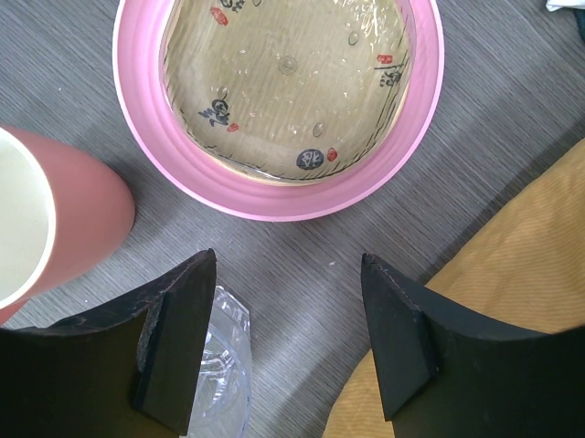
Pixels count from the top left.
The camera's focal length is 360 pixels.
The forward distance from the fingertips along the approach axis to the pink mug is 1.8 cm.
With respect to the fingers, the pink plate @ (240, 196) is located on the left.
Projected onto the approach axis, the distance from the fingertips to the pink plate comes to 7.1 cm.
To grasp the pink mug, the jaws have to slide left.
